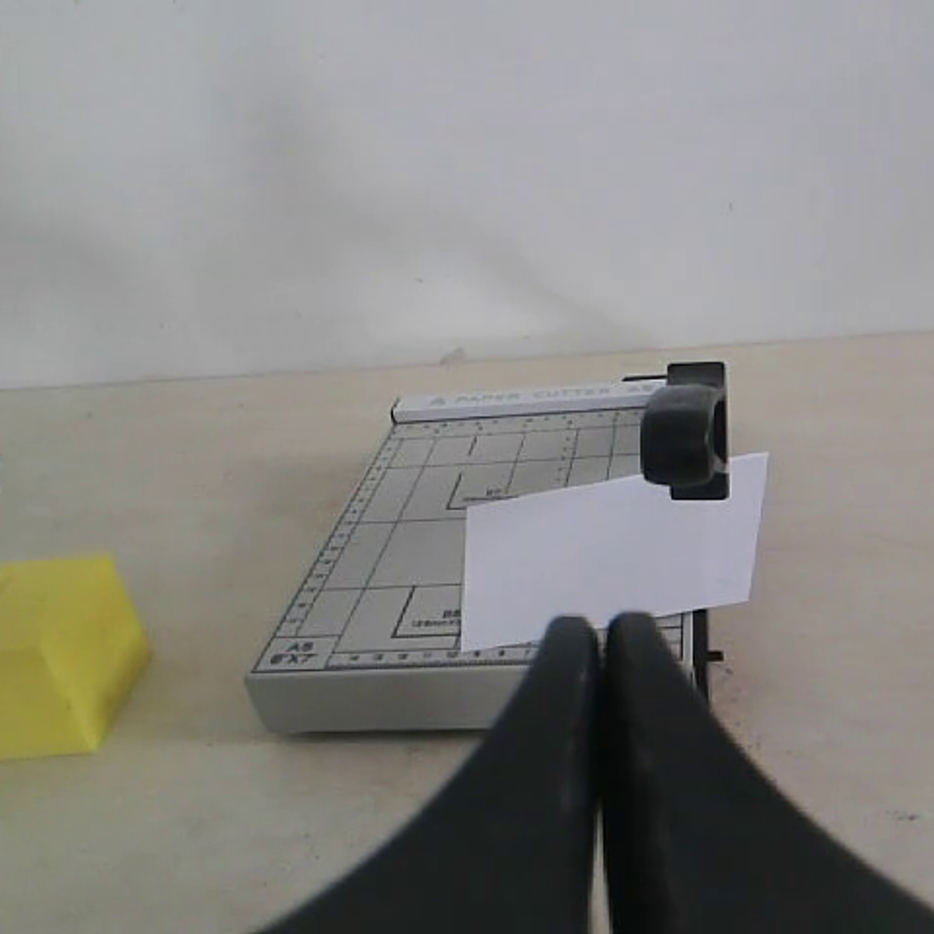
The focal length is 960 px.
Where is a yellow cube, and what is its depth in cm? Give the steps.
Position in the image: (67, 641)
Opposite edges: (68, 559), (68, 752)
Apparent size = 752 − 559 = 193 px
Physical size ≈ 8.1 cm
Depth = focal length × physical size ÷ apparent size = 960 × 8.1 ÷ 193 = 40.3 cm
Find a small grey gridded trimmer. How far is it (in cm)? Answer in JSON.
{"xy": [360, 652], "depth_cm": 38.8}
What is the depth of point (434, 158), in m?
0.646
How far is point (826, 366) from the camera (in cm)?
64.6
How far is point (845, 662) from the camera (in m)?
0.402
